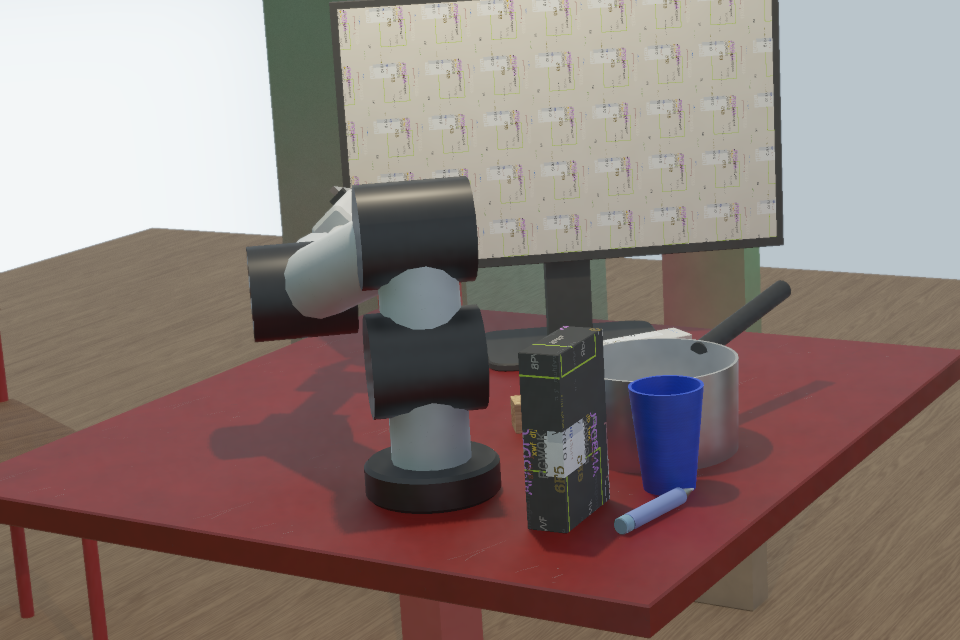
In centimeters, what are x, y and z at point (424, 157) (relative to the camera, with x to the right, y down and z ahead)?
(-6.7, -19.6, 231.5)

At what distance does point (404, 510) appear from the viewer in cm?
182.8

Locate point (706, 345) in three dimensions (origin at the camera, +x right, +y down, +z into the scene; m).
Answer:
(0.237, 0.027, 2.015)

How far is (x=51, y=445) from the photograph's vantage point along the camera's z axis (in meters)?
2.119

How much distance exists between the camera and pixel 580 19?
2.292m

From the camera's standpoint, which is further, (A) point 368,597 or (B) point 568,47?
(A) point 368,597

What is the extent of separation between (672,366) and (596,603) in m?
0.488

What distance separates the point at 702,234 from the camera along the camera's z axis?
7.763ft

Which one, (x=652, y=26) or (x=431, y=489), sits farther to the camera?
(x=652, y=26)

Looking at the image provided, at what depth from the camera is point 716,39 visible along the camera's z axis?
231.1cm

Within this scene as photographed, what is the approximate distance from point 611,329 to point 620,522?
28.25 inches

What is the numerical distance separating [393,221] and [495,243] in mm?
558

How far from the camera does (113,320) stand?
6.487m

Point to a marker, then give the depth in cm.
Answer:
[651, 510], 176.4 cm

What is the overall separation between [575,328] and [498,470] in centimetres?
16.8

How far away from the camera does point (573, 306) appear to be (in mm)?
2384

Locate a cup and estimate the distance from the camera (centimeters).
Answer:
(667, 430), 181.4 centimeters

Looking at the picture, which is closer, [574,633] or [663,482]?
[663,482]

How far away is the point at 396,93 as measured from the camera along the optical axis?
2.295 metres
